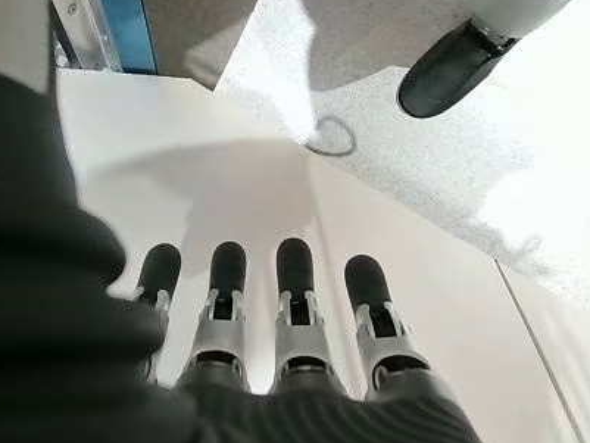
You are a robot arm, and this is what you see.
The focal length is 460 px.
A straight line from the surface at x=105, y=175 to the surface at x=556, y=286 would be 54 centimetres long.
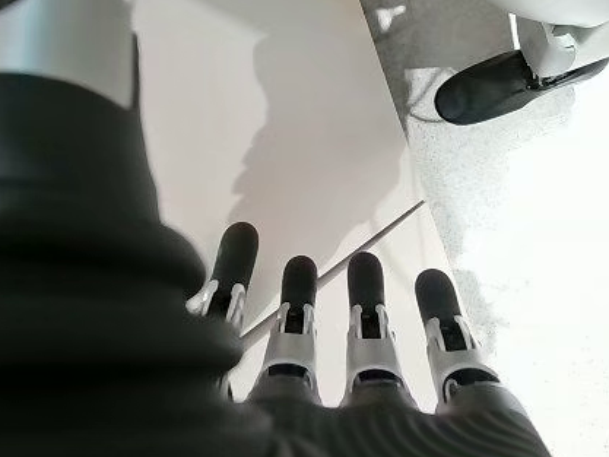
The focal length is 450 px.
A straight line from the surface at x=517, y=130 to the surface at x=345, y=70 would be 27 centimetres long.
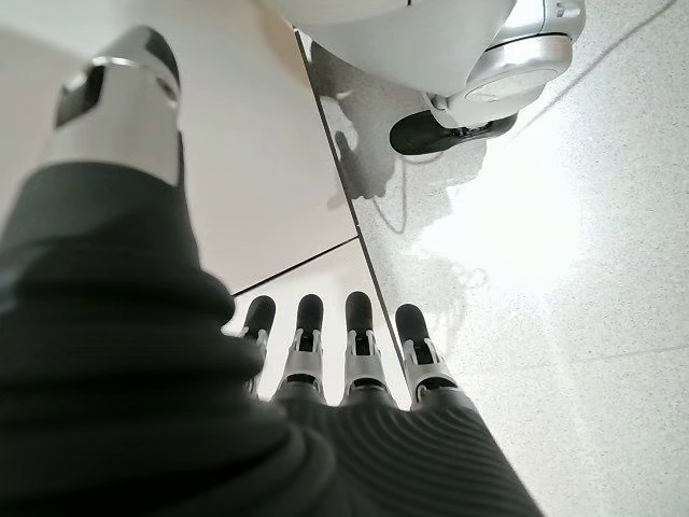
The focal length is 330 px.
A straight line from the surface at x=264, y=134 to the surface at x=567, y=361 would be 58 centimetres long.
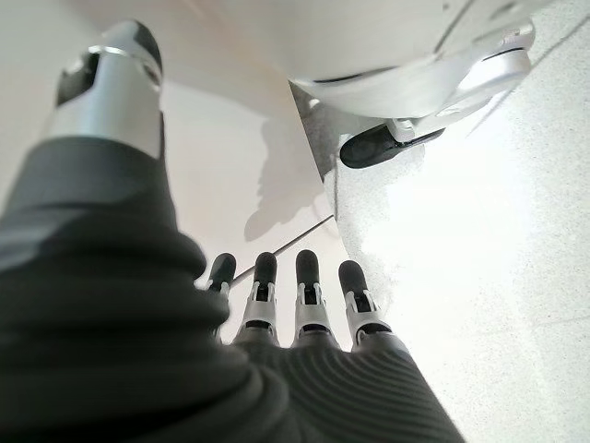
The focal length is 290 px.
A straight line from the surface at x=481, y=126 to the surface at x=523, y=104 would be 6 centimetres long.
